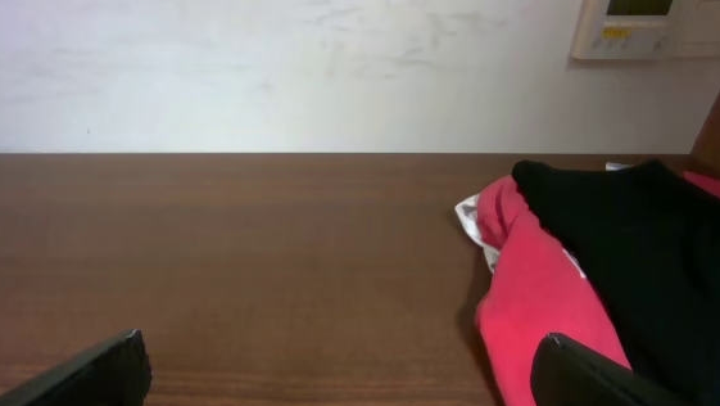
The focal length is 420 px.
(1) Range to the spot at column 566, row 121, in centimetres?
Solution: approx. 63.5 cm
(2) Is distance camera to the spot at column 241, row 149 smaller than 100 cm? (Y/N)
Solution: Y
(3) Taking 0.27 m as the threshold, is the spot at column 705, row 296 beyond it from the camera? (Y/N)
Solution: Y
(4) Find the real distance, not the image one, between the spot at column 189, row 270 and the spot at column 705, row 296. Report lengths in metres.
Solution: approx. 0.442 m
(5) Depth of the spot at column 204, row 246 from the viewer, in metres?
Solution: approx. 0.416 m
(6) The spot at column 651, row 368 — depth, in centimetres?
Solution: approx. 28.2 cm
